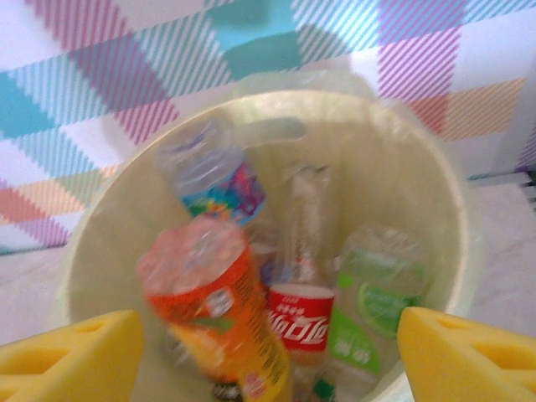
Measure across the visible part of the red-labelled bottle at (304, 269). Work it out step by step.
Physical size ≈ 17.1 cm
Edges: (292, 362), (319, 167)
Apparent size = √((319 − 292)² + (362 − 167)²) = 197 px
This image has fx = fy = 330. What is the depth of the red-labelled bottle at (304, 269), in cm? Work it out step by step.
Depth = focal length × physical size / apparent size = 330 × 17.1 / 197 = 28.6 cm
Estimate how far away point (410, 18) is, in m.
0.348
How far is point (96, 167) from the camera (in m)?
0.522
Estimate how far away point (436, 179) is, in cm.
20.4
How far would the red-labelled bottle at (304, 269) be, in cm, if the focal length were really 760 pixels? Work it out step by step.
Depth = focal length × physical size / apparent size = 760 × 17.1 / 197 = 66.0 cm
